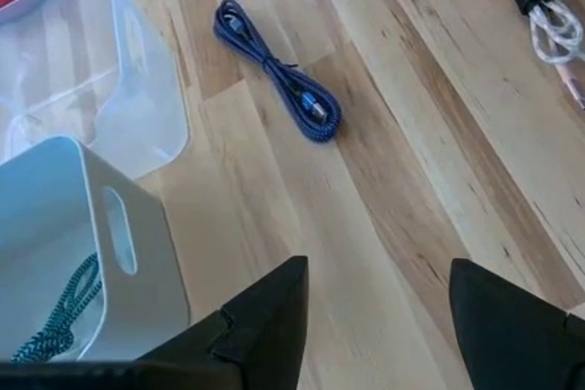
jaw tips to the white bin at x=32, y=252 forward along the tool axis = 201 mm.
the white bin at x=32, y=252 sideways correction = 259 mm left.
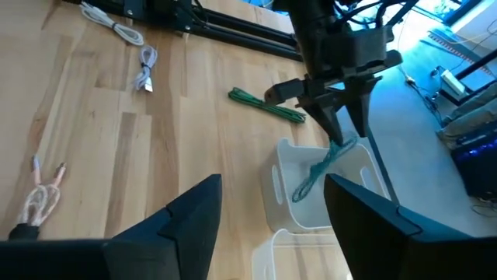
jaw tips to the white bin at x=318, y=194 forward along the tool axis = 303 mm.
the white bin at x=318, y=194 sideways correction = 109 mm right.
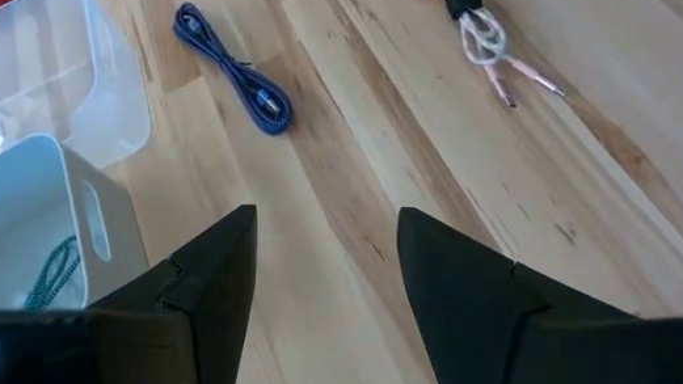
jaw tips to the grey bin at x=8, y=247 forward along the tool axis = 207 mm.
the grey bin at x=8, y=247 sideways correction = 253 mm left.
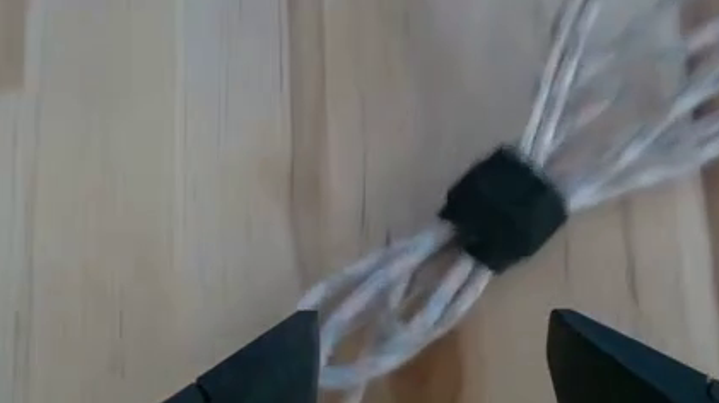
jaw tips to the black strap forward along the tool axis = 17 mm.
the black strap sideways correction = 13 mm right.
